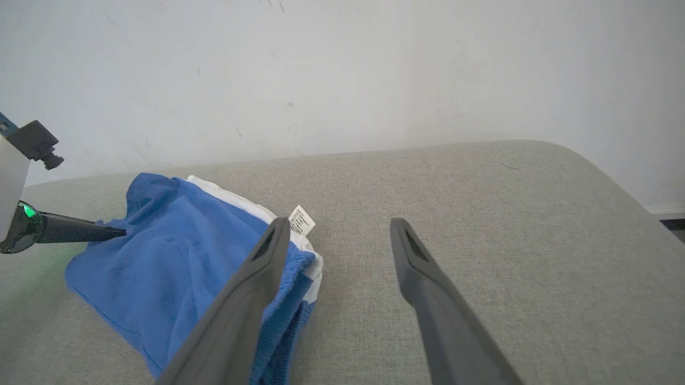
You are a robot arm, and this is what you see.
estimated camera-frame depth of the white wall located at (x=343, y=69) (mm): 440
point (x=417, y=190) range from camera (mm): 298
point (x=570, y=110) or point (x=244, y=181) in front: point (x=244, y=181)
